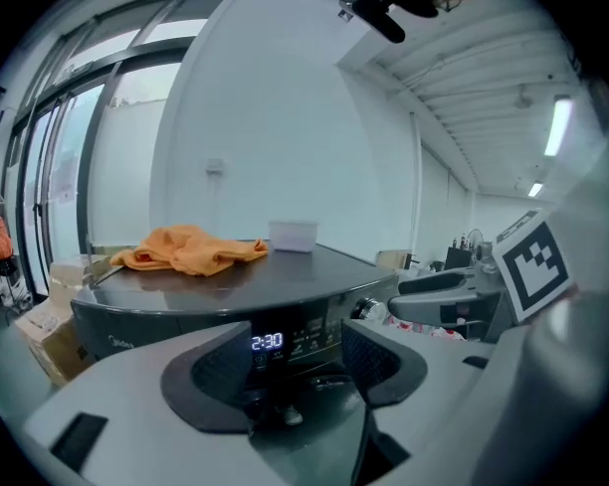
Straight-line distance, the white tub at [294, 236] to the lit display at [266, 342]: 305mm.
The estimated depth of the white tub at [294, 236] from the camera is 432mm.
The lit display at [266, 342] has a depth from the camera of 163mm.
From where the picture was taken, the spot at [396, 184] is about 1284mm away.
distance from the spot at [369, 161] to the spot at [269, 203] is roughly 895mm
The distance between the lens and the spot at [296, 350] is 182mm.
